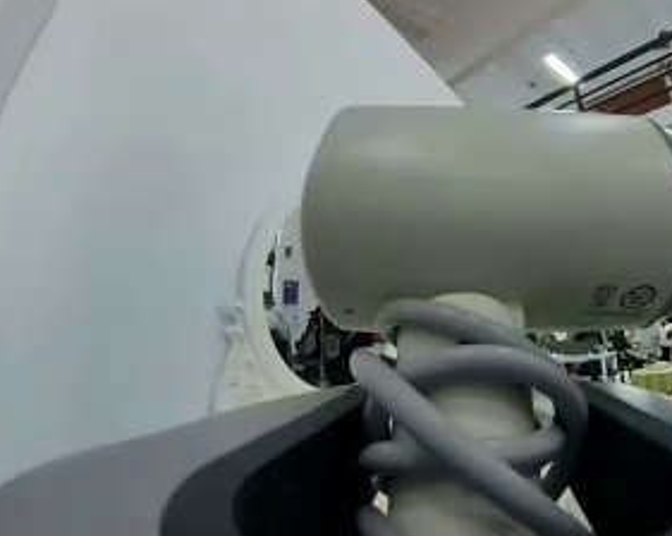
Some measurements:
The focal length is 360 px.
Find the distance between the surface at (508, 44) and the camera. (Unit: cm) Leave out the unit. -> 397.8
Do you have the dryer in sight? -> yes
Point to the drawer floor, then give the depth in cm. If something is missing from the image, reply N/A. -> N/A
